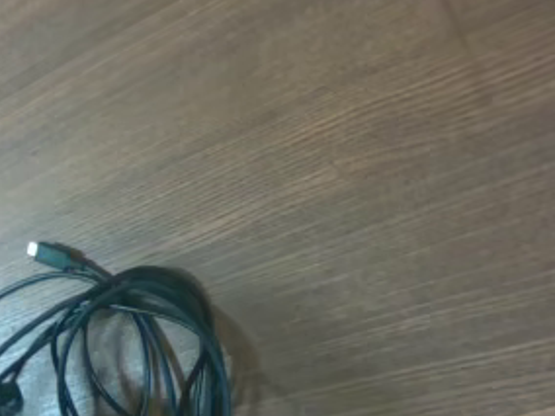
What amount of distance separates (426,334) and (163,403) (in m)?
0.13

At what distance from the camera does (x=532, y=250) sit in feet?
0.93

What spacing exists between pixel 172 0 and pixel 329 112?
12.9cm

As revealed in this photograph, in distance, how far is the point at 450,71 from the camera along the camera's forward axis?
12.45 inches

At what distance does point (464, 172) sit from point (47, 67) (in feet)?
0.87

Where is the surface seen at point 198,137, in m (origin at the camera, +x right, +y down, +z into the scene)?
(-0.045, -0.039, 0.351)

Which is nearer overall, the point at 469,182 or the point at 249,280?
the point at 469,182

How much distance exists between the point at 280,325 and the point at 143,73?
0.17 meters

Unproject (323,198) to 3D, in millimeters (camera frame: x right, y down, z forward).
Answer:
(21, -5, 319)

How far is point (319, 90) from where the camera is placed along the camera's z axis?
1.099 feet

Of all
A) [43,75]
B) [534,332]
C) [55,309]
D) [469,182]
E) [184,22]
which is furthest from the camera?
[43,75]

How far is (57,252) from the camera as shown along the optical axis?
0.35m

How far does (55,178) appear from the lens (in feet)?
1.23

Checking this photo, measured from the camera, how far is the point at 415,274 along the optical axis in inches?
11.65

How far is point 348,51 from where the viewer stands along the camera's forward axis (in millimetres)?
336

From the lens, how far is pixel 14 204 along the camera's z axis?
1.250 feet

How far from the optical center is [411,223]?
0.993 feet

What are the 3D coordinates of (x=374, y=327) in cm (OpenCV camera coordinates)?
(4.2, 5.4, 29.6)

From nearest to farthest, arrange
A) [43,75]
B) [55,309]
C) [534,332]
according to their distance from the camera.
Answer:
[534,332] < [55,309] < [43,75]

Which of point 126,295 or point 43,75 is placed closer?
point 126,295

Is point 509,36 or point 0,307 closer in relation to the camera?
point 509,36

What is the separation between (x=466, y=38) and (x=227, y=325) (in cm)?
17.9

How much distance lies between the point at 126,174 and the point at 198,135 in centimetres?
4.9
